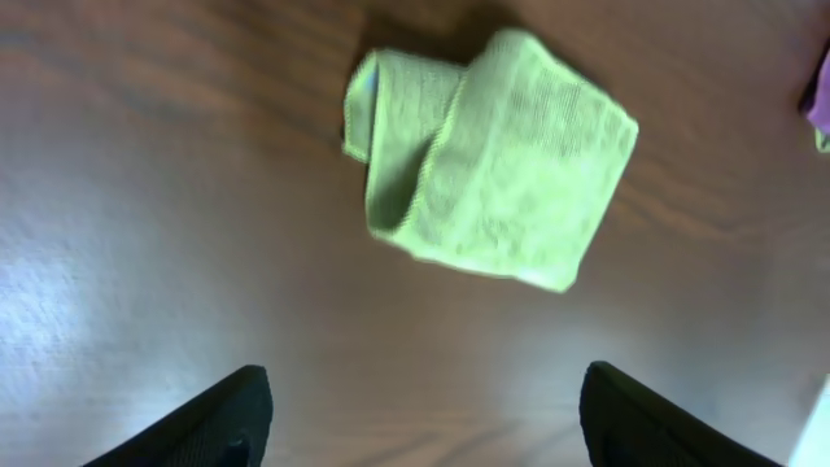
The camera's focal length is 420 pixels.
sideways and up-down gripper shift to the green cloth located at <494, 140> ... Right by 3.7 centimeters and up by 2.3 centimeters.
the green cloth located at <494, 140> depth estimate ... 20.3 centimeters.
